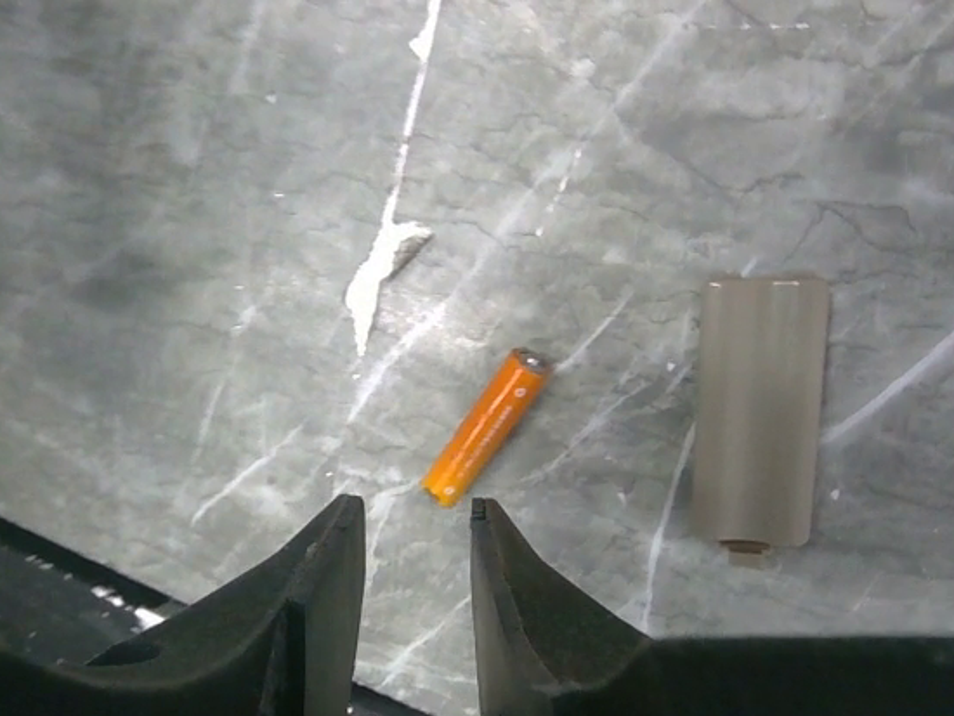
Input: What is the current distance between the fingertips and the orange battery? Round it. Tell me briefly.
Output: The Euclidean distance from the gripper fingertips to the orange battery is 4 centimetres.
